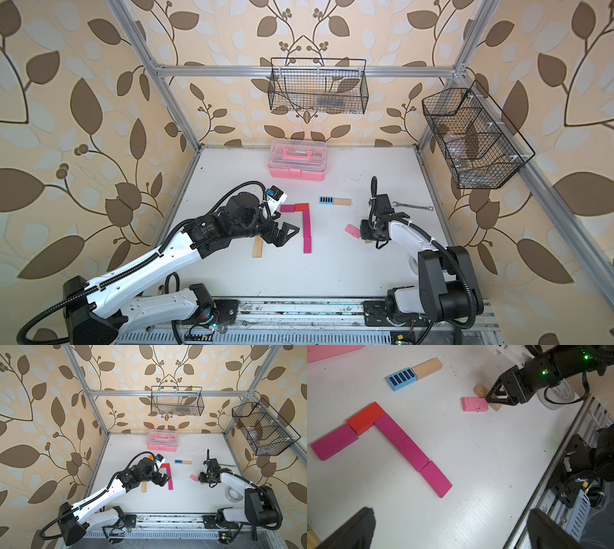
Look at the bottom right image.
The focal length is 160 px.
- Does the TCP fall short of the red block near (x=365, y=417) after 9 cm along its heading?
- Yes.
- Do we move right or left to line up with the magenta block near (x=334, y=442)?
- Easy: left.
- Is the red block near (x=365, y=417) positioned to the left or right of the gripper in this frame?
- For the red block near (x=365, y=417), it's left.
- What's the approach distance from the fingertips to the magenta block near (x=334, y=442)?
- About 15.7 cm, forward only.
